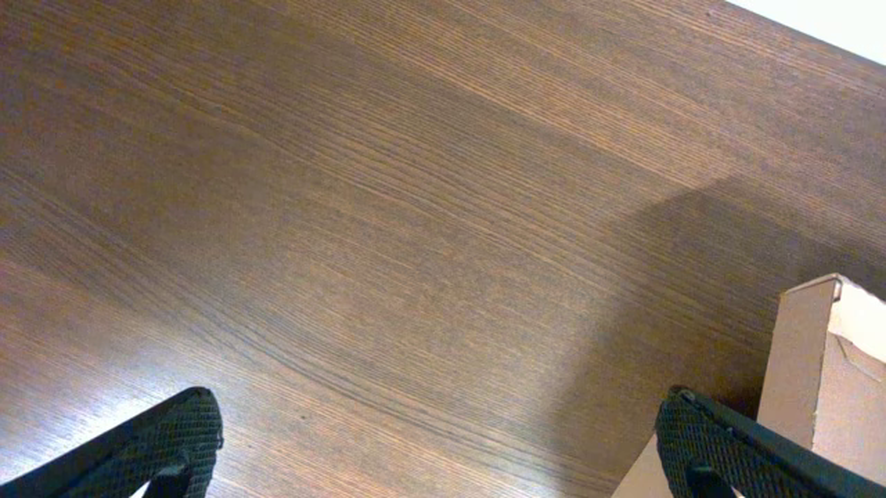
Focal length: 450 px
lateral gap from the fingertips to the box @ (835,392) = 10.1 inches right
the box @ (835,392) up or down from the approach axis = down
